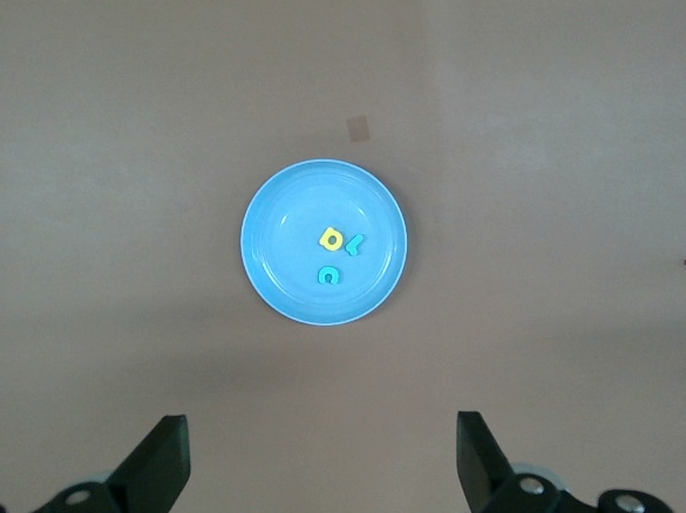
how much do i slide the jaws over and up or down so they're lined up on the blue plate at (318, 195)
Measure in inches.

1.3 inches to the left / 3.8 inches up

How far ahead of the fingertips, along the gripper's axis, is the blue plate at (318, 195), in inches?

15.7 inches

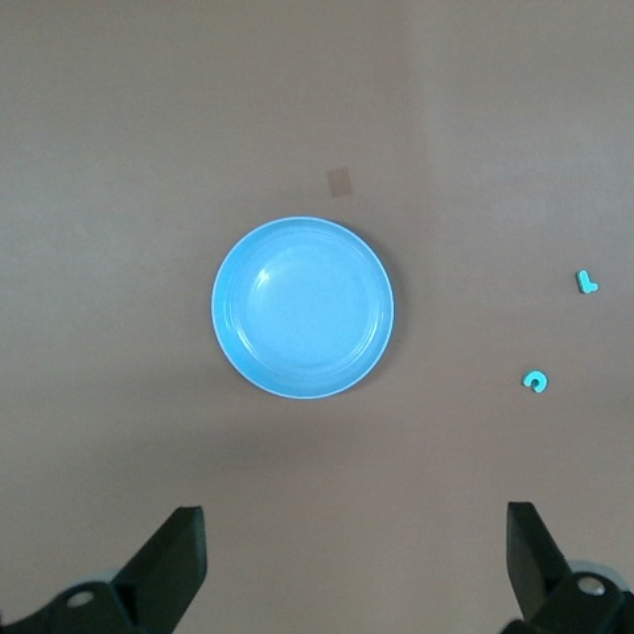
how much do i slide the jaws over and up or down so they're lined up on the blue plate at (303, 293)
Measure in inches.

3.5 inches to the left / 2.3 inches up

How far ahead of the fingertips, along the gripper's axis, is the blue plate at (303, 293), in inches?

16.2 inches

